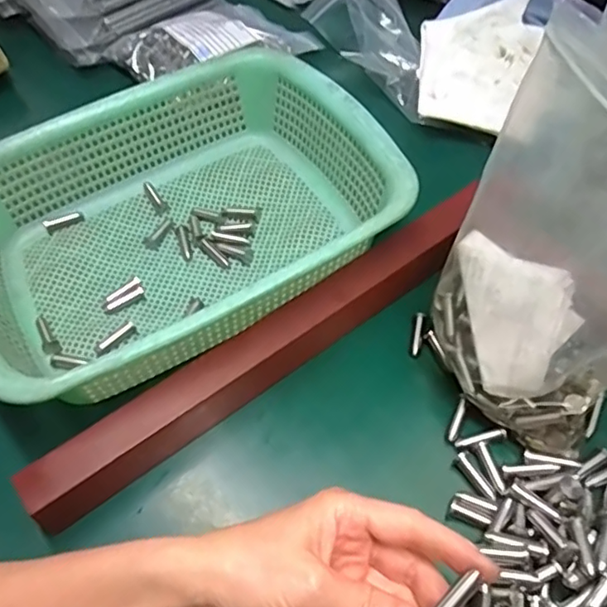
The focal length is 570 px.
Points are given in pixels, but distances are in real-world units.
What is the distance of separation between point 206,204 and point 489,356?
261mm

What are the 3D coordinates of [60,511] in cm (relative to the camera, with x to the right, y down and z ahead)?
(-13.1, 11.2, 30.6)

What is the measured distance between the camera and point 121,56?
572mm

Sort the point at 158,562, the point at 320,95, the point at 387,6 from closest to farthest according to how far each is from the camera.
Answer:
the point at 158,562 → the point at 320,95 → the point at 387,6

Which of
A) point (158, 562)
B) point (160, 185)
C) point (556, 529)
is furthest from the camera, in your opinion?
point (160, 185)

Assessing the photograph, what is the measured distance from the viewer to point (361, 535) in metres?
0.270

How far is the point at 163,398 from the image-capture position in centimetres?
33.0

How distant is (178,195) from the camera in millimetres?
472

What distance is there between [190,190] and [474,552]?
34.4 centimetres

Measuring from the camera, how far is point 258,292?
325 mm

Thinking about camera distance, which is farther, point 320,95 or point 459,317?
point 320,95

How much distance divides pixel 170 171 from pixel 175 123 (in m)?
0.041

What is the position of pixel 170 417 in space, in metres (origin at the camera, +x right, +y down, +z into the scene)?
(-0.076, 0.065, 0.324)

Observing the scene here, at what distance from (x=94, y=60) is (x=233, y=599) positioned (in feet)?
1.780

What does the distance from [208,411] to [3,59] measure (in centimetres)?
43.7

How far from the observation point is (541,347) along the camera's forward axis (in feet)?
1.009

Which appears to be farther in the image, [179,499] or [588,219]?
[179,499]

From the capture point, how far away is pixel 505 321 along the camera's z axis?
1.029 feet

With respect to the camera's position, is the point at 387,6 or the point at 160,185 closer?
the point at 160,185

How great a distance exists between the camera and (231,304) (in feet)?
1.063

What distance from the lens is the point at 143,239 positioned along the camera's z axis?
0.449 m

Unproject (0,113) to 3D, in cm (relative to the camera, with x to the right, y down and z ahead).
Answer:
(-31.8, -20.0, 58.5)
